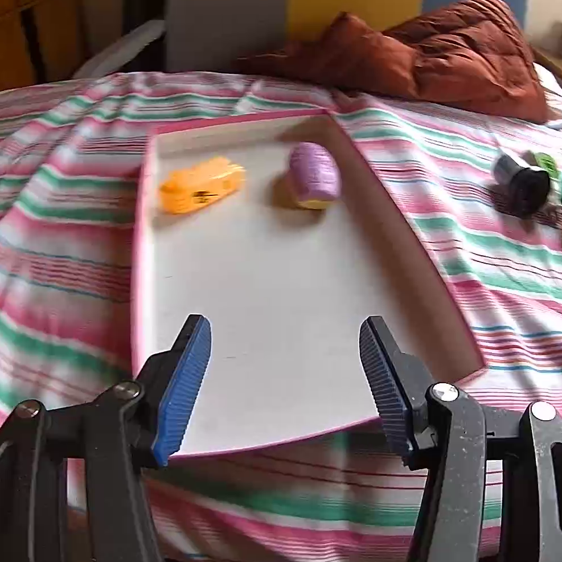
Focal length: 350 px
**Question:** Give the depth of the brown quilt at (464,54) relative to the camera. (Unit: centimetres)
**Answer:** 46.1 centimetres

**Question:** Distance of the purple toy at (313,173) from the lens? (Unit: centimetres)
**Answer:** 27.9 centimetres

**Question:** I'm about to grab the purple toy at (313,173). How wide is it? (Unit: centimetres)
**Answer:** 4.4 centimetres

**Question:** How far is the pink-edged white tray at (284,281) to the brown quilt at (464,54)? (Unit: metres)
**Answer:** 0.487 metres

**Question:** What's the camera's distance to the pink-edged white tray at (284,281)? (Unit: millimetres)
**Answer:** 239 millimetres

